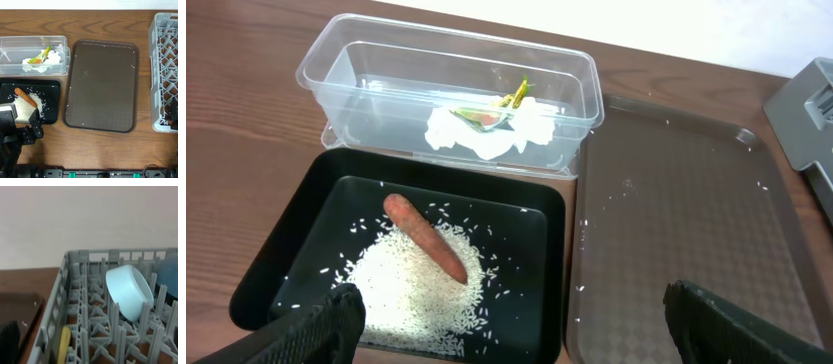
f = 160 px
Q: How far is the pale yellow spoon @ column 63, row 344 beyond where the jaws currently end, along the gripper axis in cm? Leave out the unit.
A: 12.6
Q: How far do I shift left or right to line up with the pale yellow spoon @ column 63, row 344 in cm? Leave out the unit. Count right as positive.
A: -5.5
